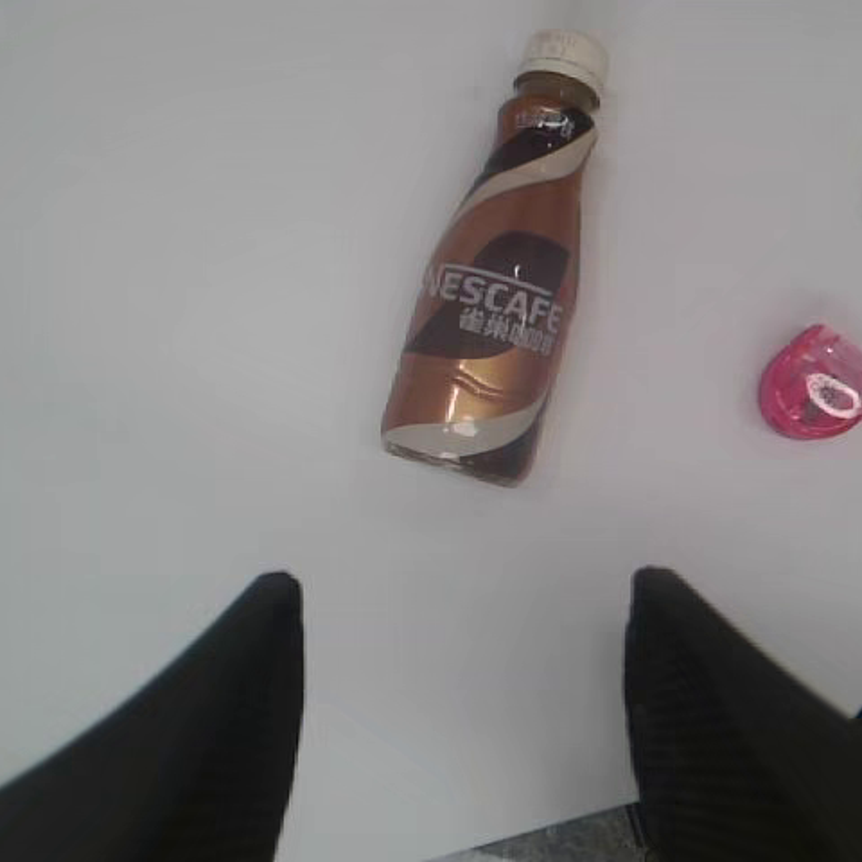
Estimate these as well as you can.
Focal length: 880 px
the pink pencil sharpener width (real): 4.1 cm
the coffee bottle at x=487, y=336–the pink pencil sharpener at x=823, y=385 distance: 12.7 cm
